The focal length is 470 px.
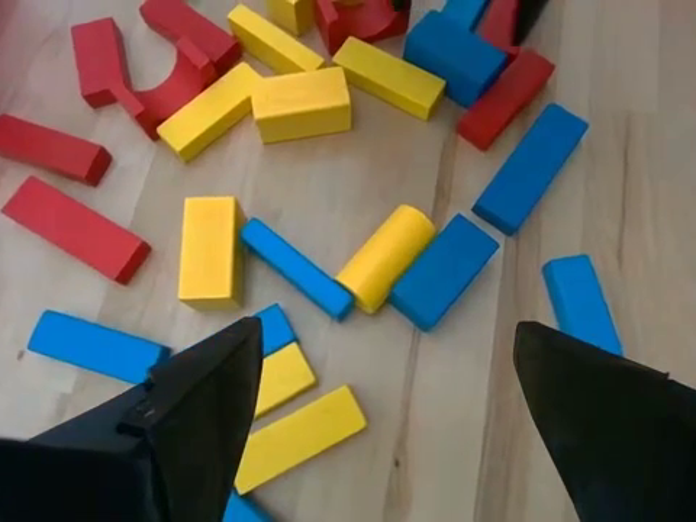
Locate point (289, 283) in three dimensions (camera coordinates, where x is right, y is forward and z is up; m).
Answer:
(-0.036, 0.287, -0.014)

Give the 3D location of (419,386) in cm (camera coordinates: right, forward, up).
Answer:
(4.1, 26.9, -7.2)

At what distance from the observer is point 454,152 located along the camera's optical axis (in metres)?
0.313

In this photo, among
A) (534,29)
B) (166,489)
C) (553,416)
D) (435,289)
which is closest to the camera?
(166,489)

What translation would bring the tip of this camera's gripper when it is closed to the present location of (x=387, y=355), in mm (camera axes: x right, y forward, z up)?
(14, 165, -35)

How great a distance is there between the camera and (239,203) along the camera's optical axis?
0.921ft

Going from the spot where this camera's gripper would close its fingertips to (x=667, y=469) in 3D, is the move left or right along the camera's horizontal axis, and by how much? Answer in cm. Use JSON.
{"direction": "right", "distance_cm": 3.3}

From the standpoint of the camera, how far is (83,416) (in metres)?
0.064

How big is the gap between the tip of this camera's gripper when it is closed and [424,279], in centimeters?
15.3

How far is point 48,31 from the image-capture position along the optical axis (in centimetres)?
34.5

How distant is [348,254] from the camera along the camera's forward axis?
29.3 cm

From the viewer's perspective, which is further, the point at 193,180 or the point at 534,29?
the point at 534,29

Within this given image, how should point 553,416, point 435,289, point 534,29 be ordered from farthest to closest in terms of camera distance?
1. point 534,29
2. point 435,289
3. point 553,416

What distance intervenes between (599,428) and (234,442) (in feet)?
0.210

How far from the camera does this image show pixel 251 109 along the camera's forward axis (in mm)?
319

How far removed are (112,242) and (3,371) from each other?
9.8cm

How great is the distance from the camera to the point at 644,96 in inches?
12.81

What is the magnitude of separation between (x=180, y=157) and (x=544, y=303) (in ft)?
0.808

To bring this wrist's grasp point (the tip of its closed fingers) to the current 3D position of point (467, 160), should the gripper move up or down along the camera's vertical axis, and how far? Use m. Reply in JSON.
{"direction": "up", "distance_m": 0.087}

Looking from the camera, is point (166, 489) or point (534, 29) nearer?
point (166, 489)

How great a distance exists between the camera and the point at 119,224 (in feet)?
0.982

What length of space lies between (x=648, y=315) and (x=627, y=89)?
0.526 ft

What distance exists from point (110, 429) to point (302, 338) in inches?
8.60

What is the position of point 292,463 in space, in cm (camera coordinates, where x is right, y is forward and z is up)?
(-2.9, 24.5, -10.6)

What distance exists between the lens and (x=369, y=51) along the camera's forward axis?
31.7cm

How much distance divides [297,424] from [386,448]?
5.2cm

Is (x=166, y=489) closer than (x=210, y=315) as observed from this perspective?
Yes
